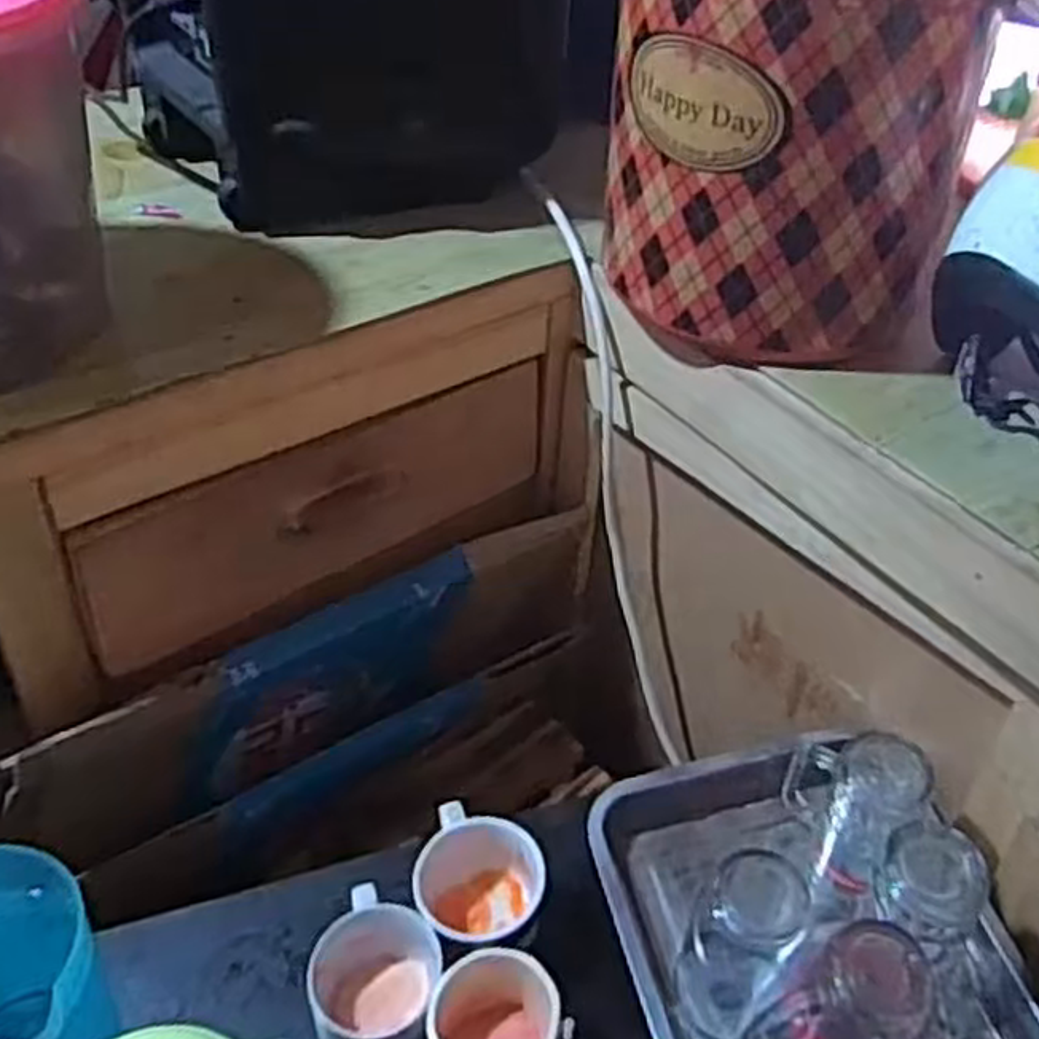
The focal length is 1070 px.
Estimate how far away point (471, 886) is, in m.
0.691
